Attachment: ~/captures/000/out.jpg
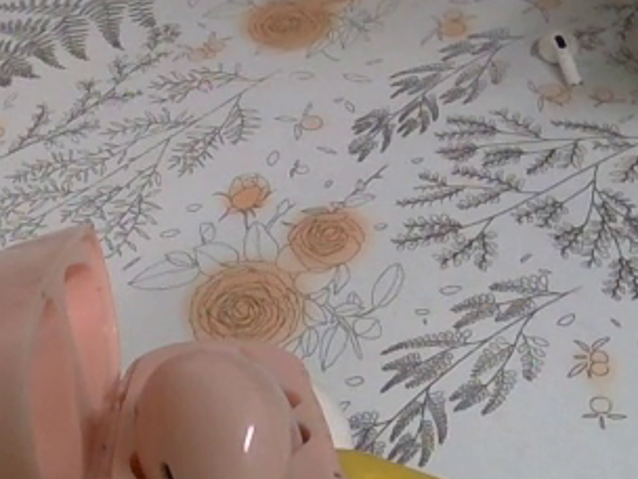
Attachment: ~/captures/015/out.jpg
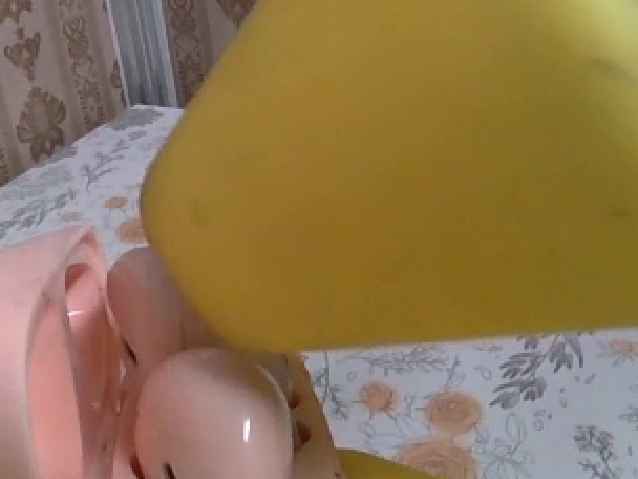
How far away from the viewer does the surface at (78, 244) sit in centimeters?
~8.0 cm.

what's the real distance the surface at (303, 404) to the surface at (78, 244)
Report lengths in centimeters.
~2.7 cm.

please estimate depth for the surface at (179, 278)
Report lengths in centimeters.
~6.0 cm.

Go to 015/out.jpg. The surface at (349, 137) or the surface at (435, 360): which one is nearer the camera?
The surface at (349, 137).

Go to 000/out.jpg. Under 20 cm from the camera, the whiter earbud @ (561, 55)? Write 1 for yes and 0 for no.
0

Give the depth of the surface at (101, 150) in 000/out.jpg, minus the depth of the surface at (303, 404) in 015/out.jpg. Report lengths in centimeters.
26.7 cm.

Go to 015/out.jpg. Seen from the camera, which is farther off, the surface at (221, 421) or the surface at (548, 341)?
The surface at (548, 341).

